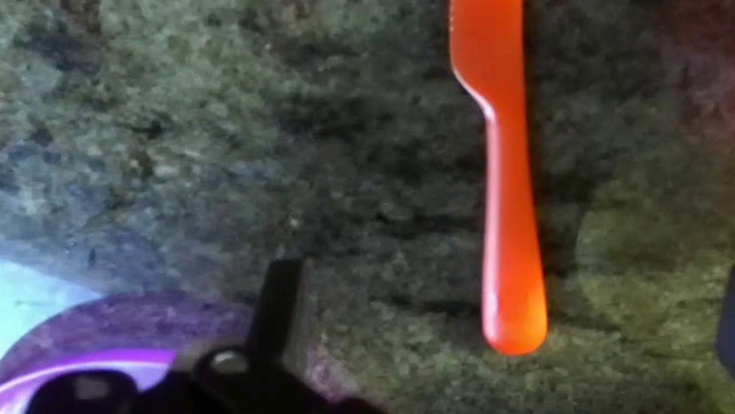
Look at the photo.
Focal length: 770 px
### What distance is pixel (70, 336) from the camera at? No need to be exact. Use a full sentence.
Along the camera's viewing axis, pixel (70, 336) is 12 inches out.

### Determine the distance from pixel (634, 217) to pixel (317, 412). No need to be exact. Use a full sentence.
Measured in 3D, the distance from pixel (634, 217) to pixel (317, 412) is 8 inches.

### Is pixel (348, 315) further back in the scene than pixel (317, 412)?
yes

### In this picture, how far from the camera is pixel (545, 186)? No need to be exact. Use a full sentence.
Pixel (545, 186) appears at a camera distance of 10 inches.

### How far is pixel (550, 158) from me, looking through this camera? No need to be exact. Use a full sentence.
The z-distance from the camera to pixel (550, 158) is 10 inches.

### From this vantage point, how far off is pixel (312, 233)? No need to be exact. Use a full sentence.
The distance from the camera to pixel (312, 233) is 11 inches.

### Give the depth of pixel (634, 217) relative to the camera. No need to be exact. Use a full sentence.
From the lens, pixel (634, 217) is about 10 inches away.

